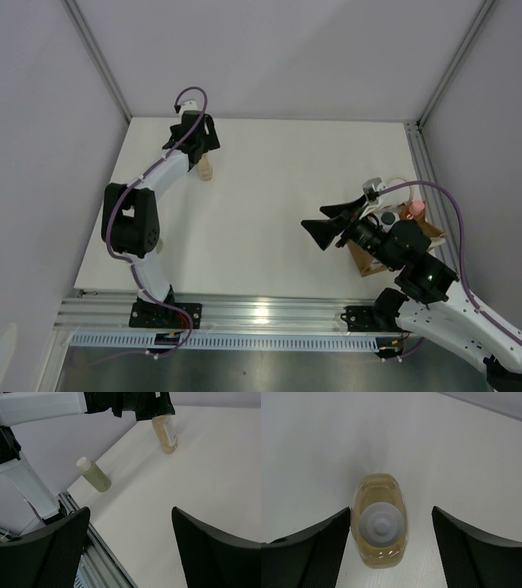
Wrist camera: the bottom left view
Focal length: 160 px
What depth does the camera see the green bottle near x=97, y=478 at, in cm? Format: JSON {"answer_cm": 62.2}
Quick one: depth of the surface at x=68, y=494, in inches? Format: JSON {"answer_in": 32.4}
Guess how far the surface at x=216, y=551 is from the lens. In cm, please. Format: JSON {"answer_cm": 7.1}
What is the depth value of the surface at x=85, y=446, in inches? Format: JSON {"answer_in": 32.0}
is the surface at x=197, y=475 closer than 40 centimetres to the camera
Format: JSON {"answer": false}
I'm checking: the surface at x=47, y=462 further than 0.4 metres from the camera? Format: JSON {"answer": true}
